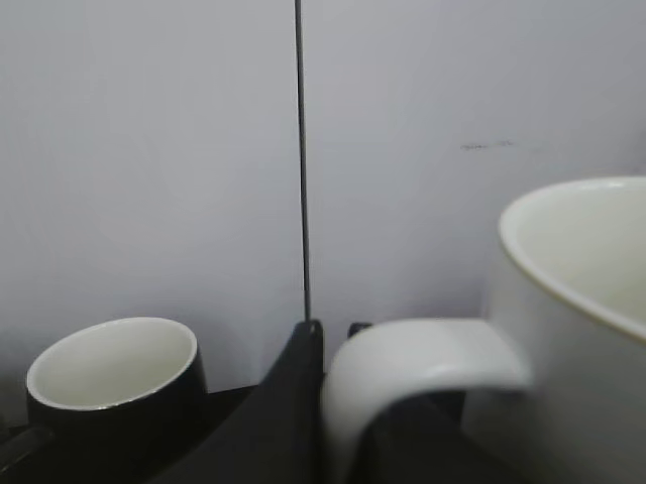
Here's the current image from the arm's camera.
**Question:** Estimate the camera's range to point x=182, y=284. Round it. Reply in plain English.
**Answer:** About 40 cm from the camera.

**Question:** Estimate the camera's range to point x=223, y=45. Round it. Reply in plain English.
**Answer:** About 34 cm from the camera.

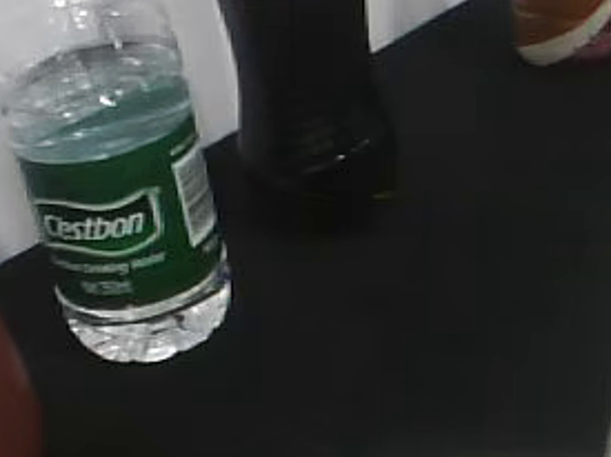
**Question:** Estimate the camera's range to point x=461, y=400. Round it. Reply in plain English.
**Answer:** About 30 cm from the camera.

**Question:** Estimate the camera's range to point x=456, y=353. Round it. Reply in plain English.
**Answer:** About 32 cm from the camera.

